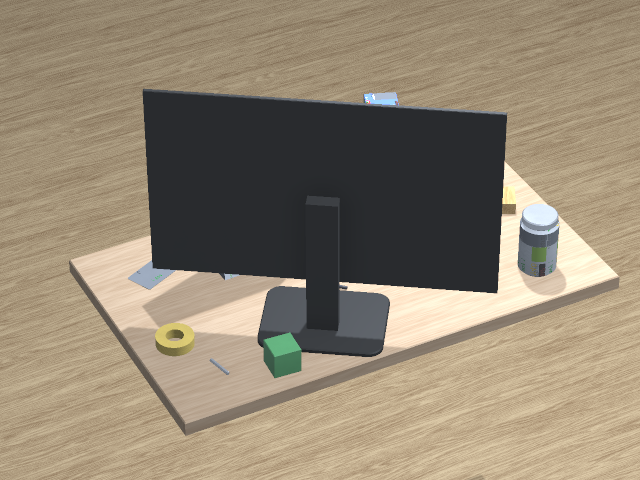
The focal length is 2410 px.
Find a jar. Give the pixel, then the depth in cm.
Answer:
(538, 240), 428.7 cm

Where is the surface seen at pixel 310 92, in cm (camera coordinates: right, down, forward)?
(-2.5, -39.0, 638.1)

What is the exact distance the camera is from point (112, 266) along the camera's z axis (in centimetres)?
437.2

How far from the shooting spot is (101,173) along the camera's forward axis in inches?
239.87

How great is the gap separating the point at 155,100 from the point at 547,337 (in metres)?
1.830

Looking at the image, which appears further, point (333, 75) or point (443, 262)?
point (333, 75)

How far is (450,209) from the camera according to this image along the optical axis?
13.300 feet

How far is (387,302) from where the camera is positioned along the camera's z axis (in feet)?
14.015

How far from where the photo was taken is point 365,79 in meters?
6.429

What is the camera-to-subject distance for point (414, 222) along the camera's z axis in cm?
407.9

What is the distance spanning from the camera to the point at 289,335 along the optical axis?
13.575 feet

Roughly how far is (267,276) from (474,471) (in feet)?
3.918

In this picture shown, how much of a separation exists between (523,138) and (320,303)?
213.2 centimetres

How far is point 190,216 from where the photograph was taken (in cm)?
412.9

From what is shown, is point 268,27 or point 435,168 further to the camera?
point 268,27

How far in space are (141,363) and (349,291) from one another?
403 millimetres

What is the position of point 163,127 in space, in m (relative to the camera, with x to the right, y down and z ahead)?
(-0.261, -0.187, 4.022)

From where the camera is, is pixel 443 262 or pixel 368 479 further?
pixel 368 479
